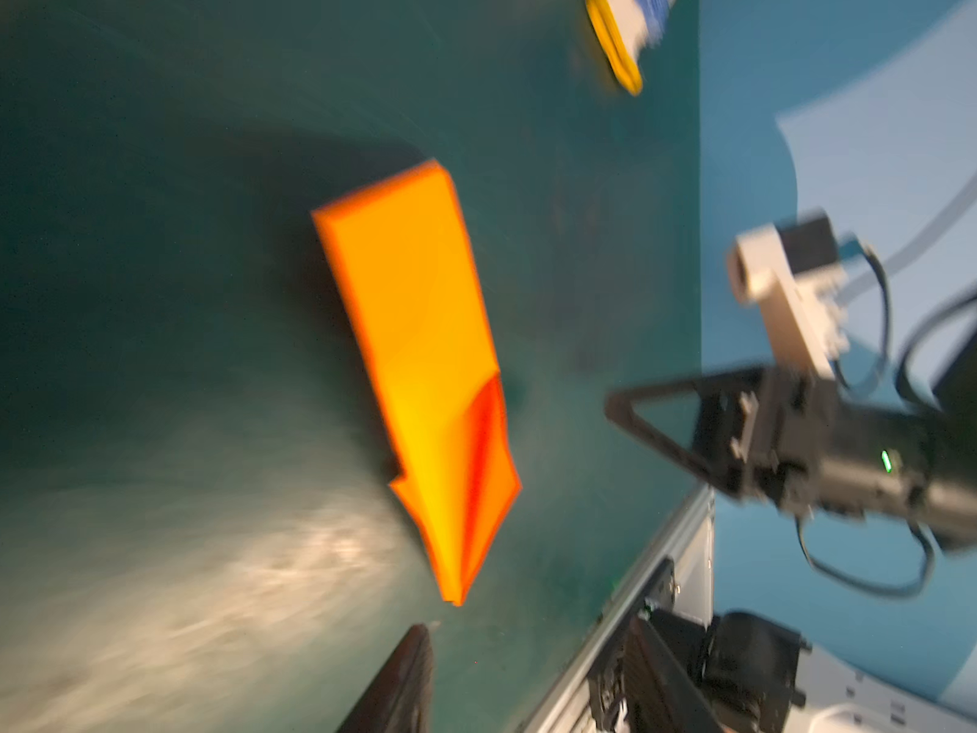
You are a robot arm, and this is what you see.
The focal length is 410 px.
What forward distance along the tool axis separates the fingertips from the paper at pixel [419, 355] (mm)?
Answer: About 101 mm, forward only.
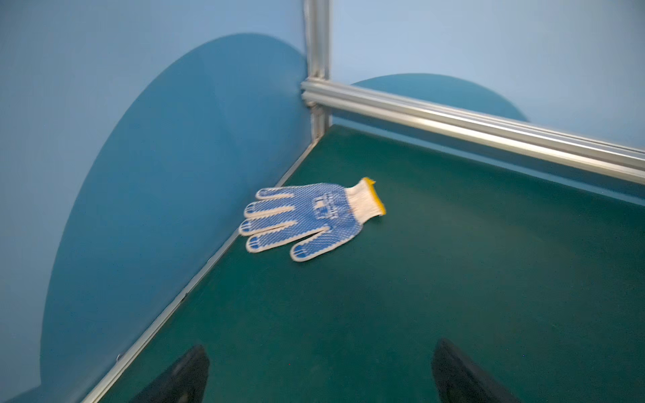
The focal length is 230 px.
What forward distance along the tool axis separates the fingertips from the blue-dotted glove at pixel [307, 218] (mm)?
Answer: About 233 mm, forward only.
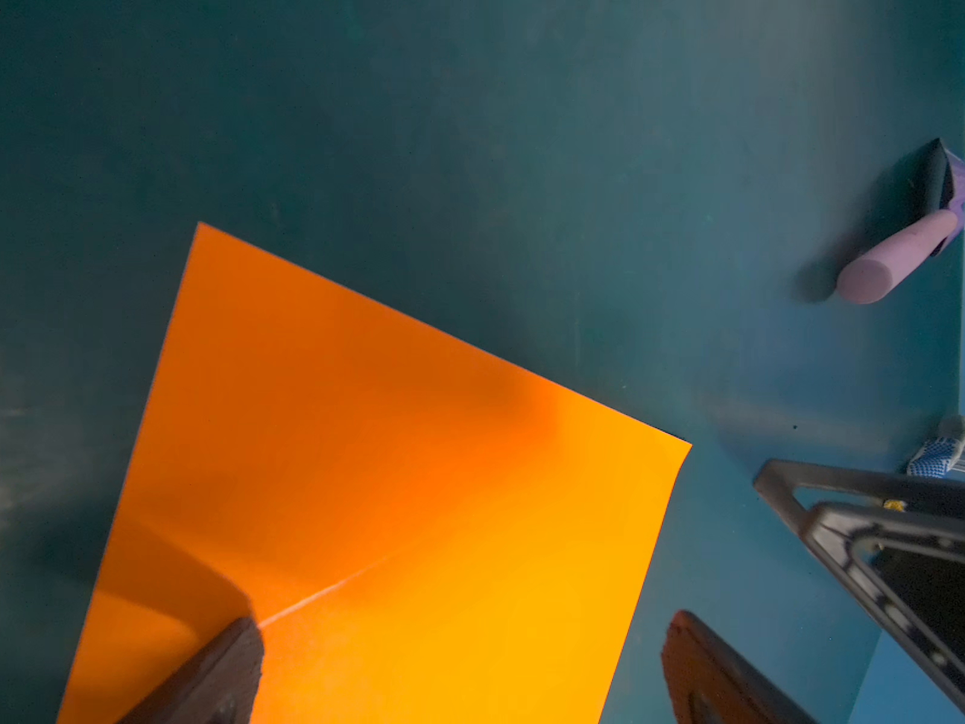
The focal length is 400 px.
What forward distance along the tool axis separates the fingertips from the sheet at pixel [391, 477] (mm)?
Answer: About 25 mm, forward only.
